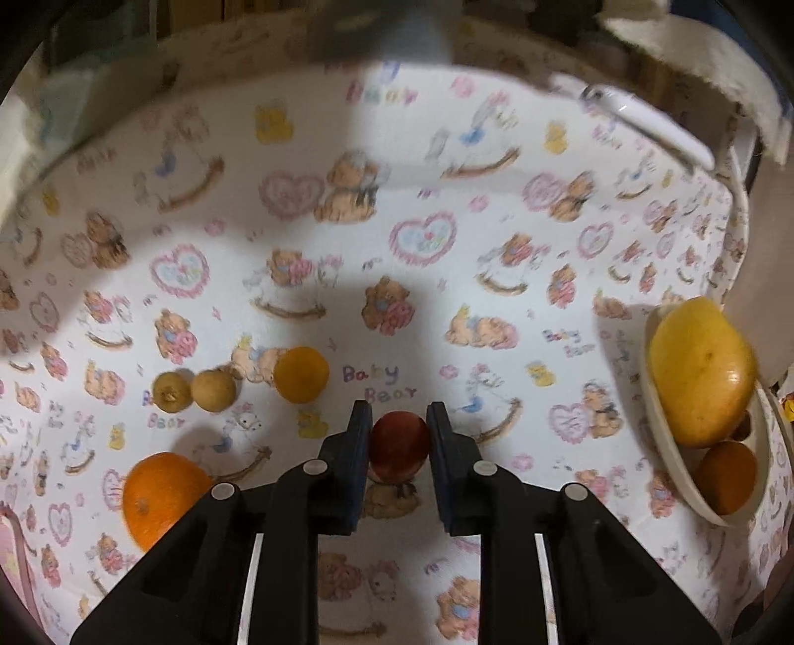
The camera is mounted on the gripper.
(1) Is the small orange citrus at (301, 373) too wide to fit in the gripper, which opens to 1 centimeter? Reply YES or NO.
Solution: YES
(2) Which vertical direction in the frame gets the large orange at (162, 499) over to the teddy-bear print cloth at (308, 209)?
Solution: up
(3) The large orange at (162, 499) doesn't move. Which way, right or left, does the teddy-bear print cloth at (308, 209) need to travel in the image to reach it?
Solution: left
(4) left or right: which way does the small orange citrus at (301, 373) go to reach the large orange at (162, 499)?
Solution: left
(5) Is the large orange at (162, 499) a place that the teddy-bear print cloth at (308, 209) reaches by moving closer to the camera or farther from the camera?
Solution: closer
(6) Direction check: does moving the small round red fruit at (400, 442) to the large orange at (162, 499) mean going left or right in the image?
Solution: left
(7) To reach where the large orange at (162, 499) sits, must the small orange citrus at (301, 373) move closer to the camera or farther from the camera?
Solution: closer
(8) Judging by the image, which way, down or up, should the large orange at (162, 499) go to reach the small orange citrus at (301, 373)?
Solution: up
